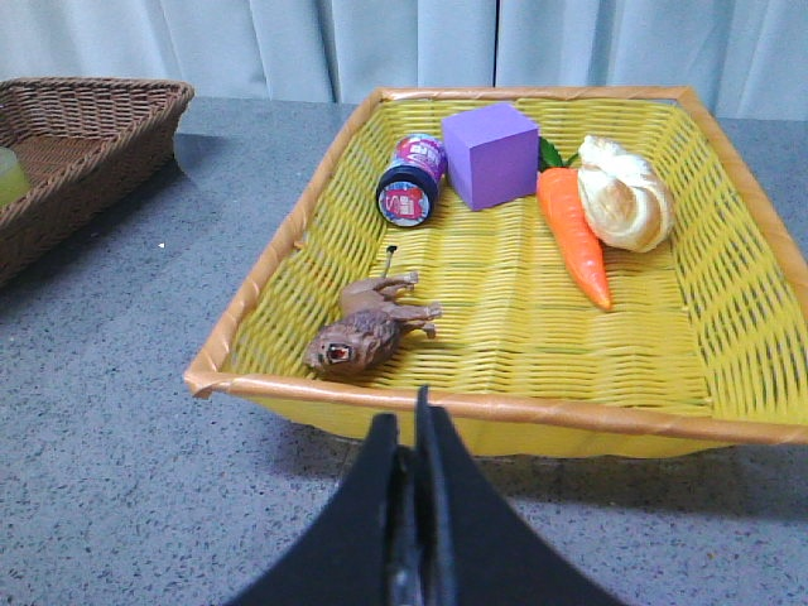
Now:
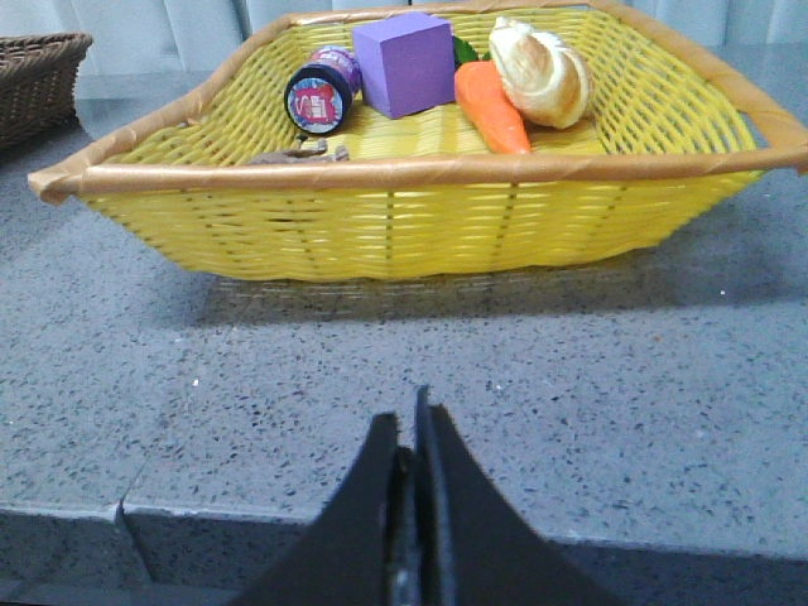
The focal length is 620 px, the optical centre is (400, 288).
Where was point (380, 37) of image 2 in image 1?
[470, 141]
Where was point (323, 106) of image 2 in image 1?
[411, 206]
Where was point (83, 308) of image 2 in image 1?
[206, 438]
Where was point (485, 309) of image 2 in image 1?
[557, 493]
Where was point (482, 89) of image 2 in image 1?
[564, 208]
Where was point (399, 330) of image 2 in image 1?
hidden
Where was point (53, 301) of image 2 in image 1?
[180, 424]
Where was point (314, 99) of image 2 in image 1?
[404, 199]
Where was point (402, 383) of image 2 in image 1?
hidden
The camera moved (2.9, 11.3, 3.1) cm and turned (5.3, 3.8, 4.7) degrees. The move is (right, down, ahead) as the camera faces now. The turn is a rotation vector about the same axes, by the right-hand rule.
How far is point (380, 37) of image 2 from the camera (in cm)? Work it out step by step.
Same point in image 1: (470, 141)
Lens distortion: small
Without the rotation = (470, 141) rotated by (-5.3, -3.8, -4.7) degrees = (418, 198)
Parallax in y = 198 - 37 = 161 px
Pixels from centre = 198 - 288 = -90 px
Depth = (focal length × move down - pixels from centre × move ahead) / parallax = (620 × 11.3 - (-90) × 3.1) / 161 = (7006 - (-279)) / 161 = 7285 / 161 = 45.2 cm
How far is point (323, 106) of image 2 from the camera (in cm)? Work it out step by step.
Same point in image 1: (411, 206)
Lens distortion: small
Without the rotation = (411, 206) rotated by (-5.3, -3.8, -4.7) degrees = (366, 265)
Parallax in y = 265 - 106 = 159 px
Pixels from centre = 265 - 288 = -23 px
Depth = (focal length × move down - pixels from centre × move ahead) / parallax = (620 × 11.3 - (-23) × 3.1) / 159 = (7006 - (-71.3)) / 159 = 7077.3 / 159 = 44.5 cm
